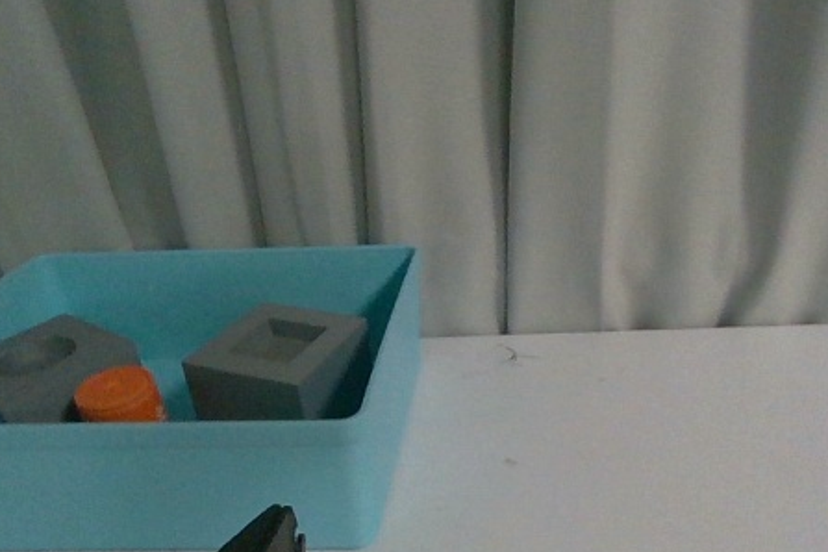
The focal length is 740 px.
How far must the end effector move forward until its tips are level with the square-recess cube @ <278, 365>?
~13.0 inches.

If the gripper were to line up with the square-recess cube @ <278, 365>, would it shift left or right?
Left.

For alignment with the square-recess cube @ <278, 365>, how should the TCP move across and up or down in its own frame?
Left by 6.1 inches, down by 7.1 inches.

